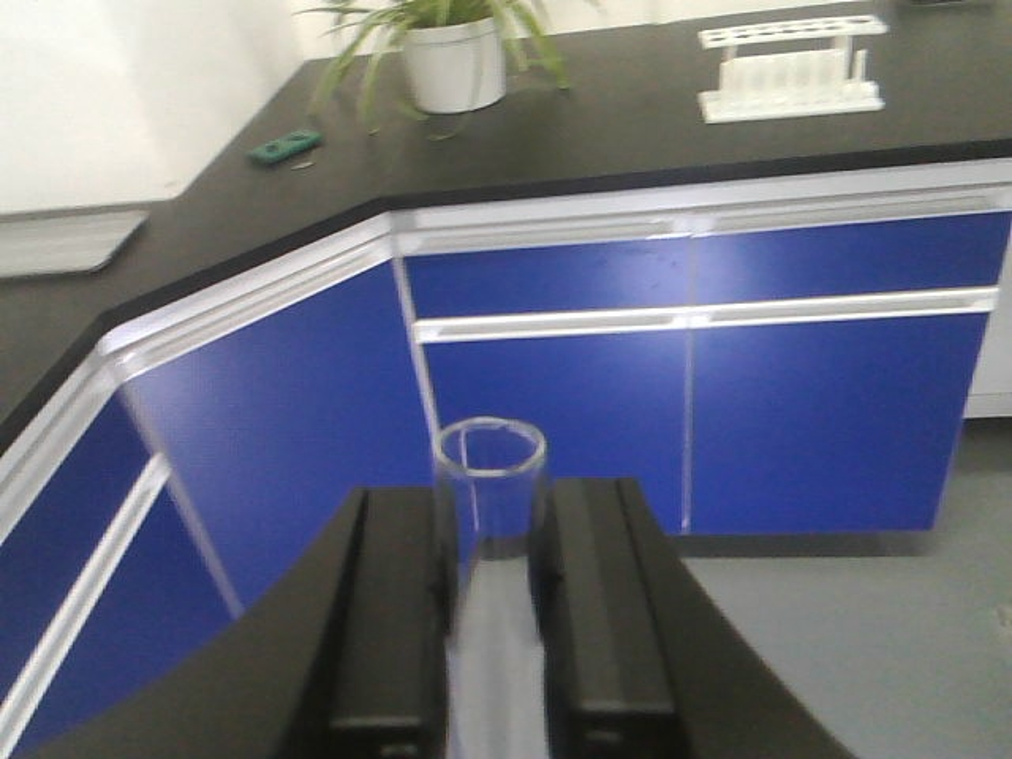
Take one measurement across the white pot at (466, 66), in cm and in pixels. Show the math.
Real span: about 14.7 cm
Edges: (406, 75), (503, 61)
Apparent span = sqrt((503 - 406)^2 + (75 - 61)^2) = 98 px
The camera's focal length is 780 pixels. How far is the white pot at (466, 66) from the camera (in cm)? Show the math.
Distance = focal length * real span / apparent span = 780 * 14.7 / 98 = 117.0 cm
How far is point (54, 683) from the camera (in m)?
0.74
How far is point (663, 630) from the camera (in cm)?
7.8
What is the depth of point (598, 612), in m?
0.08
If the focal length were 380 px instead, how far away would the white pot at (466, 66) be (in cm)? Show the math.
Distance = focal length * real span / apparent span = 380 * 14.7 / 98 = 57.0 cm
